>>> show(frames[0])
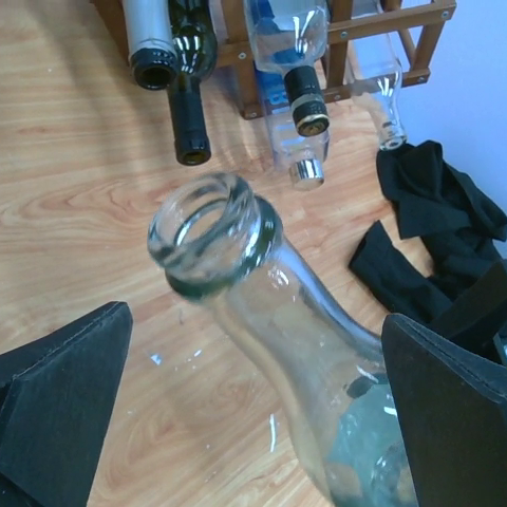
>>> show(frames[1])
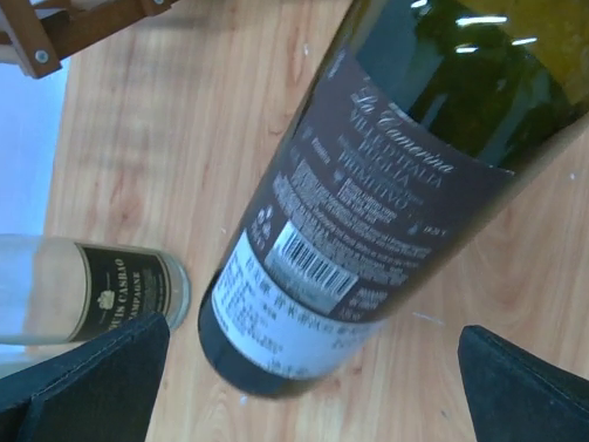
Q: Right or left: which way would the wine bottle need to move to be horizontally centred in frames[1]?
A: left
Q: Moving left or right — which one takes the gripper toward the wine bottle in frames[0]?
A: left
